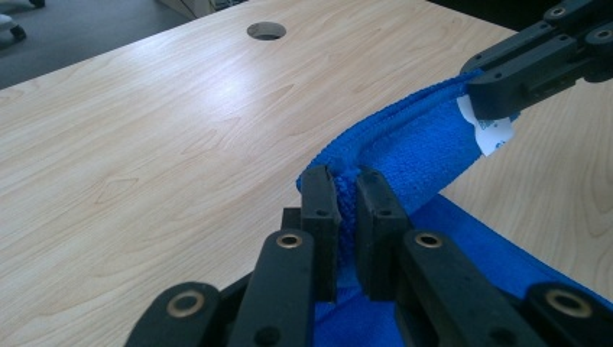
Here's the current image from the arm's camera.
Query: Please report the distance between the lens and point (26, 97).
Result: around 28.7cm
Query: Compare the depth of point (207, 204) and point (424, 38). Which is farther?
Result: point (424, 38)
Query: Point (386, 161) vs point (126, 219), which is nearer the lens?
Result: point (386, 161)
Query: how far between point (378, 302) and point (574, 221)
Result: around 17.0cm
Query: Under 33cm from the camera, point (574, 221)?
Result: yes
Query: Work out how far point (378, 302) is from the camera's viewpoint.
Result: around 17.9cm
